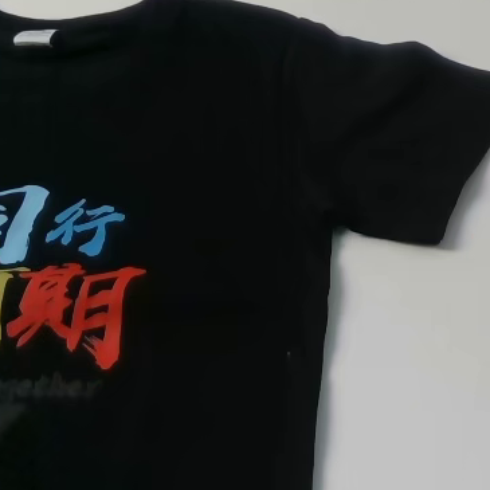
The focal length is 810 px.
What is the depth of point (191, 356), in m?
0.422
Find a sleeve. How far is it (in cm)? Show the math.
Position in the image: (396, 122)
Edge pixels: (292, 106), (475, 166)
Apparent size = sqrt((475 - 292)^2 + (166 - 106)^2) = 193 px
True size ≈ 13.2 cm
Depth = focal length * true size / apparent size = 810 * 13.2 / 193 = 55.4 cm
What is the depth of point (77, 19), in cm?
62.9
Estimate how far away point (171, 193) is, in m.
0.502
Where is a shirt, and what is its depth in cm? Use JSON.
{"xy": [128, 183], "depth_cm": 50.9}
